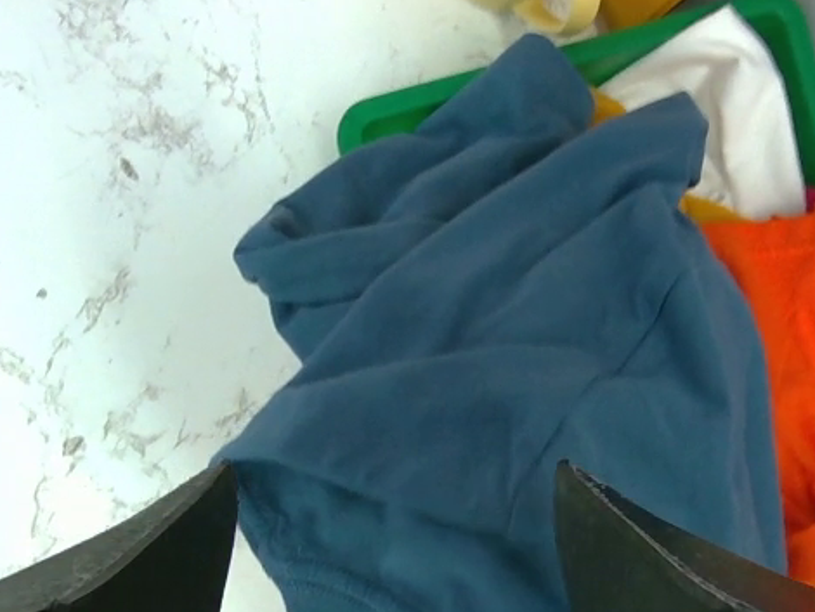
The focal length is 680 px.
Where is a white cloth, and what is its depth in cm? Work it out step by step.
Position in the image: (718, 61)
Edge pixels: (663, 45), (804, 198)
Apparent size = sqrt((804 - 663)^2 + (198 - 45)^2) = 208 px
Physical size ≈ 10.6 cm
Depth = focal length * physical size / apparent size = 680 * 10.6 / 208 = 34.7 cm
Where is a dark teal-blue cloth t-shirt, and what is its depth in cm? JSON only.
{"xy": [498, 299], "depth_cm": 24.2}
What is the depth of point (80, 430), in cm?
36.0
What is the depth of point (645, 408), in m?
0.23
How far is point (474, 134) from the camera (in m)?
0.30
